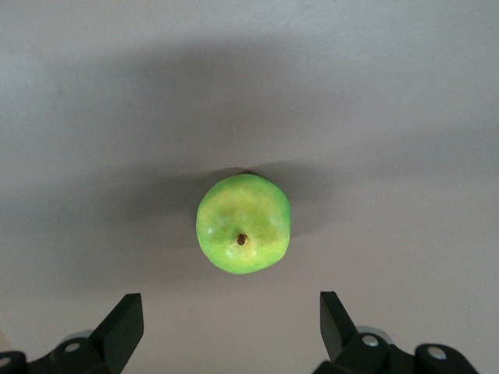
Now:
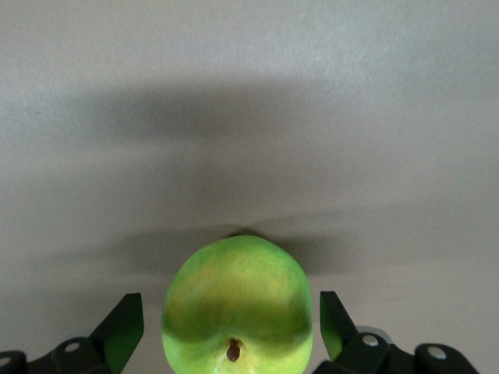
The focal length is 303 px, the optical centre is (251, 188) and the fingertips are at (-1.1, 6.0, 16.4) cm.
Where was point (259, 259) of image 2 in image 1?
[256, 185]
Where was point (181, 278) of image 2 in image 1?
[207, 198]
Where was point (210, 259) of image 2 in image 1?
[225, 186]
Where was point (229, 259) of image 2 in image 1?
[237, 185]
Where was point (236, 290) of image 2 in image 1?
[242, 202]
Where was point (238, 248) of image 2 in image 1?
[242, 179]
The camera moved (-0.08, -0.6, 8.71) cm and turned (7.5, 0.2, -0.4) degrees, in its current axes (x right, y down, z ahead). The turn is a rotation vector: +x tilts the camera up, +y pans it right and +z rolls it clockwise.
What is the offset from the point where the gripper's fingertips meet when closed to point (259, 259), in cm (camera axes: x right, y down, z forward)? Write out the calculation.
Same point in image 1: (256, 185)
Lens distortion: small
Corrected for the turn = (256, 185) rotated by (-7.5, -0.2, 0.4) degrees = (255, 225)
Parallax in y = 225 - 259 = -34 px
Pixels from centre = 225 - 188 = 37 px
Depth = (focal length · move down - pixels from centre · move ahead) / parallax = (303 · (-0.6) - 37 · 8.71) / (-34) = (-181.8 - 322.27) / (-34) = -504.07 / (-34) = 14.8 cm
Right of the camera = (x - centre x) · depth / focal length = (259 - 251) · 14.8 / 303 = 0.4 cm
Down from the camera = (y - centre y) · depth / focal length = (259 - 188) · 14.8 / 303 = 3.5 cm
Offset = (right, down, depth) - fingertips = (0.4, 3.5, 14.8) - (-1.1, 6.0, 16.4) = (1.5, -2.5, -1.6) cm
If I closed now, would that point be between the fingertips? no
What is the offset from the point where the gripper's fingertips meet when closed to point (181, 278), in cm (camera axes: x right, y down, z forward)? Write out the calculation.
Same point in image 1: (207, 198)
Lens distortion: small
Corrected for the turn = (207, 198) rotated by (-7.5, -0.2, 0.4) degrees = (205, 238)
Parallax in y = 238 - 278 = -40 px
Pixels from centre = 238 - 188 = 50 px
Depth = (focal length · move down - pixels from centre · move ahead) / parallax = (303 · (-0.6) - 50 · 8.71) / (-40) = (-181.8 - 435.5) / (-40) = -617.3 / (-40) = 15.4 cm
Right of the camera = (x - centre x) · depth / focal length = (181 - 251) · 15.4 / 303 = -3.6 cm
Down from the camera = (y - centre y) · depth / focal length = (278 - 188) · 15.4 / 303 = 4.6 cm
Offset = (right, down, depth) - fingertips = (-3.6, 4.6, 15.4) - (-1.1, 6.0, 16.4) = (-2.5, -1.4, -1.0) cm
If I closed now, would that point be between the fingertips? maybe
